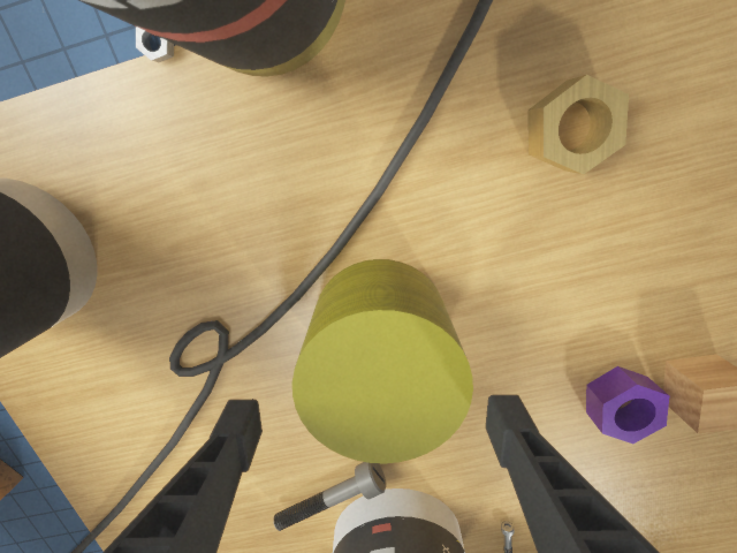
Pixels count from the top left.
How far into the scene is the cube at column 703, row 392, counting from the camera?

149 mm

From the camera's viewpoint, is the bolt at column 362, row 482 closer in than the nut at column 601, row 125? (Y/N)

N

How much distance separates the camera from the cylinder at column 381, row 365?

115 mm

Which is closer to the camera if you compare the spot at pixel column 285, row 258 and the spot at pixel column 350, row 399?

the spot at pixel column 350, row 399

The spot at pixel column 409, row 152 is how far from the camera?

138 mm

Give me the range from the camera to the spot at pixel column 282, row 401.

177 mm

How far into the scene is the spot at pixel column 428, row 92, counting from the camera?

135 mm

